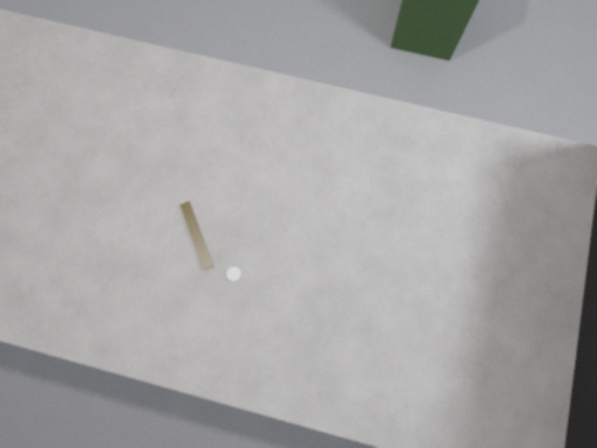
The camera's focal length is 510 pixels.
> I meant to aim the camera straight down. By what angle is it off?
15 degrees
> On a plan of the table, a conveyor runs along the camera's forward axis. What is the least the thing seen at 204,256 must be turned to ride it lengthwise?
20 degrees
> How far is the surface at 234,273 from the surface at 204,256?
0.06 metres
